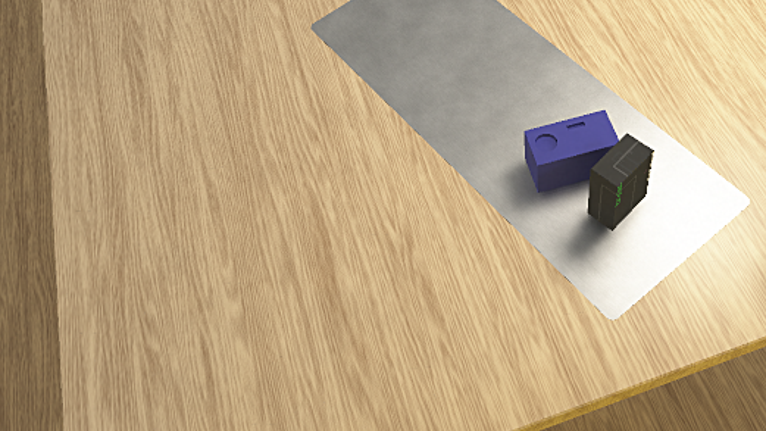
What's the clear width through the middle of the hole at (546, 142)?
around 2.5 centimeters

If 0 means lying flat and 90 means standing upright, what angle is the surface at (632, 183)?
around 89 degrees

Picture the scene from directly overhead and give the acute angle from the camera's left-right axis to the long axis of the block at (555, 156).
around 11 degrees

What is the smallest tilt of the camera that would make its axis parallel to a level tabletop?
around 58 degrees

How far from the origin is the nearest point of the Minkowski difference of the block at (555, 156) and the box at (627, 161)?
around 1.1 centimeters

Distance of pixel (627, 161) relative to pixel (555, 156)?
around 8.6 centimeters

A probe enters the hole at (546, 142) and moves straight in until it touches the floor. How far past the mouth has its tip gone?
around 0.5 centimeters

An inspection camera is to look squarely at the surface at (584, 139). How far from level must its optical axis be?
around 90 degrees

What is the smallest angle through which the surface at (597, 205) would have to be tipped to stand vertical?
around 0 degrees

